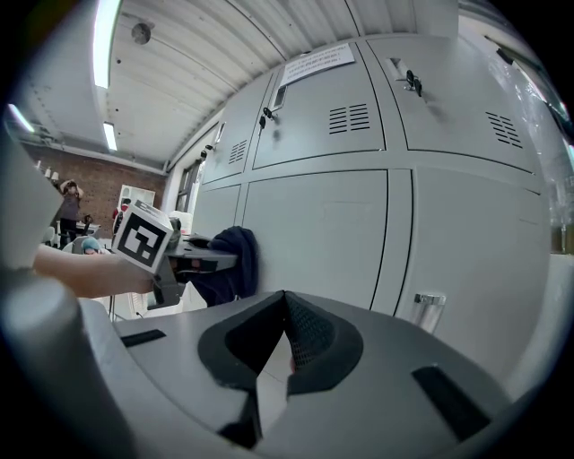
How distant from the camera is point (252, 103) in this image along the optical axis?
13.80 inches

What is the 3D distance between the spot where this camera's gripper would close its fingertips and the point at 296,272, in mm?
106

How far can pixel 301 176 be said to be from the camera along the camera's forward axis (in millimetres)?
222

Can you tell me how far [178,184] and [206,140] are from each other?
1.946 m

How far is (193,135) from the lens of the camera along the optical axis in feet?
6.128

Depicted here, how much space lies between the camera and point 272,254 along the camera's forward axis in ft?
0.783

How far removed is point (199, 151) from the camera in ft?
7.121

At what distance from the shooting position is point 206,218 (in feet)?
1.298

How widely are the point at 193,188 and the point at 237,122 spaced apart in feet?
9.343

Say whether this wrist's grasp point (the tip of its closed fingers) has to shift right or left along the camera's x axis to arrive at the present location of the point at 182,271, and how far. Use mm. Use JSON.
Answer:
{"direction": "left", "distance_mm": 151}

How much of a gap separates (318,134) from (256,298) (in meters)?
0.260

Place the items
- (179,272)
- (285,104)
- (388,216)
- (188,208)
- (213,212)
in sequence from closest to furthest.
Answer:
1. (388,216)
2. (179,272)
3. (285,104)
4. (213,212)
5. (188,208)

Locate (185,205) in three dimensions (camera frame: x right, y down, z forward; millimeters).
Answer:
(-2282, -486, 2588)

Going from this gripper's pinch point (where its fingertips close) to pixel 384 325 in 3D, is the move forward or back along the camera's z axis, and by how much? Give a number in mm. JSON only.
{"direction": "back", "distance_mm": 52}

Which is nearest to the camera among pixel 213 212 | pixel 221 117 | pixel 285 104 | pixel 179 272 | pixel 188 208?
pixel 179 272

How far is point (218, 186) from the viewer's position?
0.375 m

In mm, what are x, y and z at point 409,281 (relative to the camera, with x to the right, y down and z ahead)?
(146, 65, 123)

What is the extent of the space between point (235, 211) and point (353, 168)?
264 mm

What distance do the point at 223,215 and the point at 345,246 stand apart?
0.996 feet

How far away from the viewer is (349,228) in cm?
17.2

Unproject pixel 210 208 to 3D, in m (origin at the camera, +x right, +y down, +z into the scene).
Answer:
(-0.241, -0.060, 0.388)

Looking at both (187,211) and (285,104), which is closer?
(285,104)

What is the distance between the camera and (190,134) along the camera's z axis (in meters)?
2.016

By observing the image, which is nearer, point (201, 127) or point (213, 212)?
point (213, 212)

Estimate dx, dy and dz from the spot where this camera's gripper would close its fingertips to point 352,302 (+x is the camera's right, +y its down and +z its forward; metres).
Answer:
(0.094, 0.048, 0.052)

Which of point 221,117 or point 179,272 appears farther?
point 221,117

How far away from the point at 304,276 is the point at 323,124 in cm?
26.7
